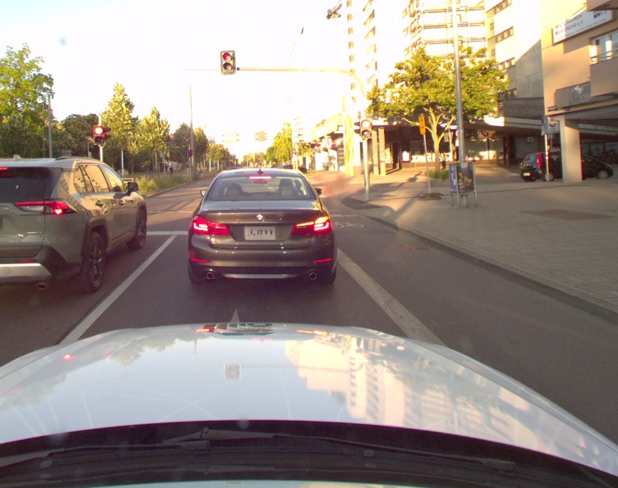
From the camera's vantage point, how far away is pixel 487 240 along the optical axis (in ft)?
26.5

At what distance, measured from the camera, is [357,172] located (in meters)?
41.8

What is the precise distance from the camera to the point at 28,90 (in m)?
55.3

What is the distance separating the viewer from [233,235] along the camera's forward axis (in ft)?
15.3

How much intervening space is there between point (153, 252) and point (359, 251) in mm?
3559

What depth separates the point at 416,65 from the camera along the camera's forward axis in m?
31.0

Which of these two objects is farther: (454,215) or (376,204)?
(376,204)

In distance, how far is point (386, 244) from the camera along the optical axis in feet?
27.7

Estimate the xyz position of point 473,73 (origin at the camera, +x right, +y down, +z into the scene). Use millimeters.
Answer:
(11434, -12108, 31237)

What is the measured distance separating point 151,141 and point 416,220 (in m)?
26.8

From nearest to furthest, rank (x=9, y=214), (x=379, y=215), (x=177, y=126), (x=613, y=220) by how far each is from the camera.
(x=9, y=214), (x=613, y=220), (x=379, y=215), (x=177, y=126)

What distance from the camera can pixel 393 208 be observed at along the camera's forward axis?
1364 cm

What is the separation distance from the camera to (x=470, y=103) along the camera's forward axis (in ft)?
102

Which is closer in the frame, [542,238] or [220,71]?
[542,238]

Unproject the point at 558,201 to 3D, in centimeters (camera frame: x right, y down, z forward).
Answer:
(663, -129, 1308)

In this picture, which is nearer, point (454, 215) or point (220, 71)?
point (454, 215)

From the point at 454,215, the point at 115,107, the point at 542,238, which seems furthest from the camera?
the point at 115,107

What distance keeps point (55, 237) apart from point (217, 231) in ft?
5.66

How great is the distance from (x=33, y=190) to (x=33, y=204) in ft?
0.57

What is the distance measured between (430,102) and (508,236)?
26710 millimetres

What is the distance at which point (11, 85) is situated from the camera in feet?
178

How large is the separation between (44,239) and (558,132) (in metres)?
22.5

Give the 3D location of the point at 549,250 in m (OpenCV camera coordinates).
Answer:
(3.43, 0.01, 7.16)
